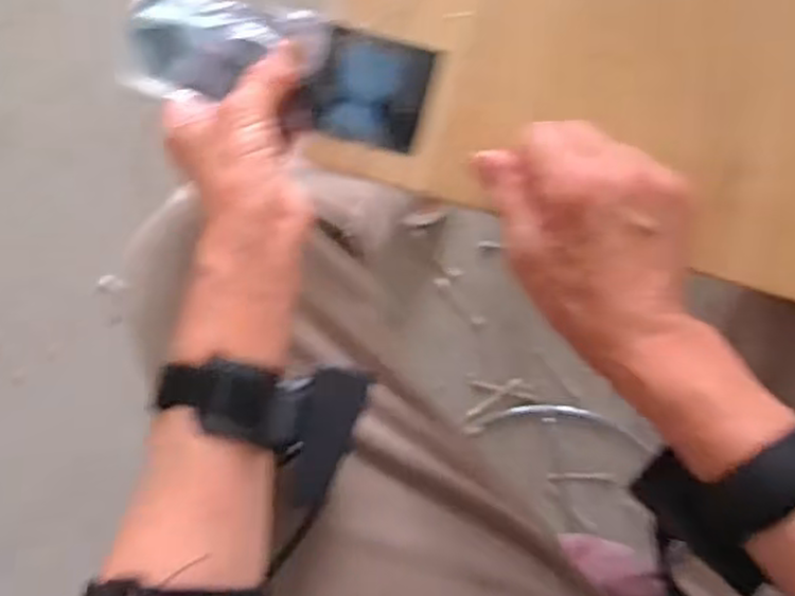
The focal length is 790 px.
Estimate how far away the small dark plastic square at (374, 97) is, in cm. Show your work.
Endpoints: (311, 81), (424, 111)
Real size ≈ 6.4 cm
Size in the image = √((424 - 311)² + (111 - 81)²) = 117 px
Depth = focal length · real size / size in the image = 790 · 6.4 / 117 = 43.2 cm
